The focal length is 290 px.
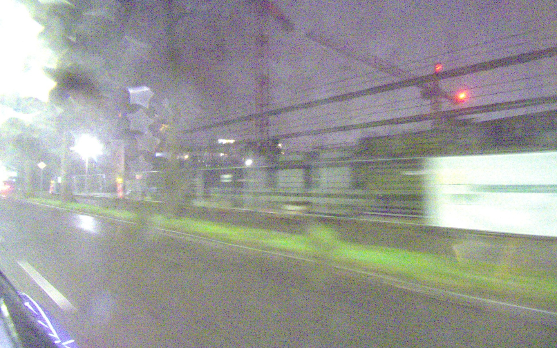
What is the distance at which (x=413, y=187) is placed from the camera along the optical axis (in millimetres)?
16742

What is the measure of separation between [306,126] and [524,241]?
1531 cm

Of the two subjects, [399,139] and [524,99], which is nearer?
[524,99]

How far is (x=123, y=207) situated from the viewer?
58.3 feet

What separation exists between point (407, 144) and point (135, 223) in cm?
1484

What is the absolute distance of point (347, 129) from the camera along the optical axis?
18.4m

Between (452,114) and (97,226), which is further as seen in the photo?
(452,114)

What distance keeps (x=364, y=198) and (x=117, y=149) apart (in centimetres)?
5181

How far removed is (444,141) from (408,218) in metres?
6.09

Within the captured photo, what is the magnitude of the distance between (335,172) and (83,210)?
15.4 meters

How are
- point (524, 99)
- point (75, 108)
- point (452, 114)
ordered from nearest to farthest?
point (524, 99)
point (452, 114)
point (75, 108)

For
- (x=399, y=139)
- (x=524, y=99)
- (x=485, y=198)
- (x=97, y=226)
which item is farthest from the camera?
(x=399, y=139)

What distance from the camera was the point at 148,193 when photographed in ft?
126

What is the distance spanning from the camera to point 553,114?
4812 cm

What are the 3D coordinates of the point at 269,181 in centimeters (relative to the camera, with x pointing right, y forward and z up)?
(-43, 2454, -72)

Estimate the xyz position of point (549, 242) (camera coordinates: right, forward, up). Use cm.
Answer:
(586, 617, -143)

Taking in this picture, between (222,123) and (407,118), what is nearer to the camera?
(407,118)

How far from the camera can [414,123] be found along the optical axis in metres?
16.4

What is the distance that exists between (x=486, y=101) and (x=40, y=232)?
61.4 ft

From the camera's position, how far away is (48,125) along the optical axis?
24760 mm

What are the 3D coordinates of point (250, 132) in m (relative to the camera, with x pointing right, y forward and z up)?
(-2.06, 25.25, 3.44)

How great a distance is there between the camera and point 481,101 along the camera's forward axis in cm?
1390

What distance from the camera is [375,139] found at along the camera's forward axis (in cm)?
1833
